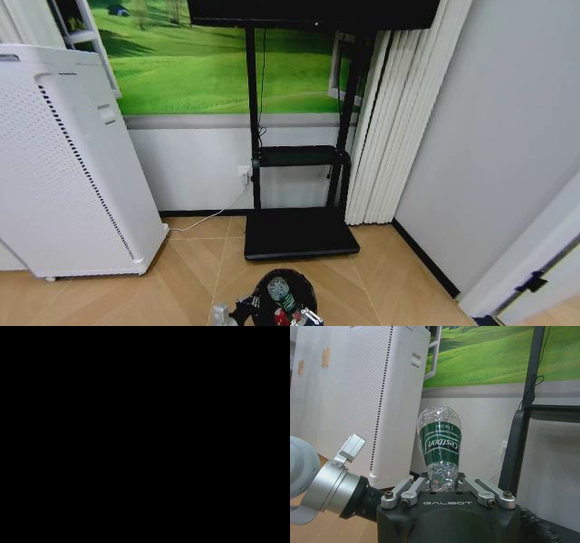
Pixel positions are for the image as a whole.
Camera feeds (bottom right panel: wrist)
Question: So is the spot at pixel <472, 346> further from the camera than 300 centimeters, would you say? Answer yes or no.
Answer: no

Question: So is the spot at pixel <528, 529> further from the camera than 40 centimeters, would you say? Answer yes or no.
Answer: no

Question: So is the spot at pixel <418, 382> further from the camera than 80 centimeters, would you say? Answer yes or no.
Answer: yes

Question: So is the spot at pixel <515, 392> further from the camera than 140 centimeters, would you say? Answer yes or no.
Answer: no

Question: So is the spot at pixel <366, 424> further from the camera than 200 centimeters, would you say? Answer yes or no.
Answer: no

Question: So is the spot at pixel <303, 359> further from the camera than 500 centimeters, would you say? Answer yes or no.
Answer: no

